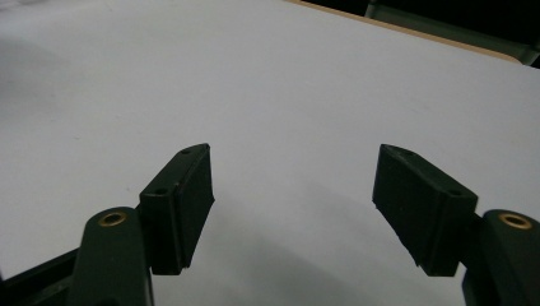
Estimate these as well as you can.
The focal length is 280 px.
Give me the range from the camera to the spot at pixel <254, 208>. Reply in plain English.
Around 14.0 cm.

How far away does the spot at pixel <508, 40> sit from the point where this was shot? Reply in plain English.
Looks like 130.8 cm.

Measure the straight-line distance from the spot at pixel <224, 54> to the spot at pixel <254, 208>. Reply in plain English.
~16.8 cm

What is the depth separation between the spot at pixel <159, 230> and the spot at pixel <350, 33>, the farther of the two? Reply in plain English.
The spot at pixel <350, 33> sits 25.5 cm further back.

Camera distance of the spot at pixel <292, 293>? Reply in plain English.
Depth: 11.3 cm.

Which is the more distant of the spot at pixel <224, 54> and the spot at pixel <184, 235>? Reply in plain English.
The spot at pixel <224, 54> is the more distant one.

What's the straight distance from the spot at pixel <292, 293> over to the spot at pixel <159, 230>? Reply in plain English.
My estimate is 6.9 cm.

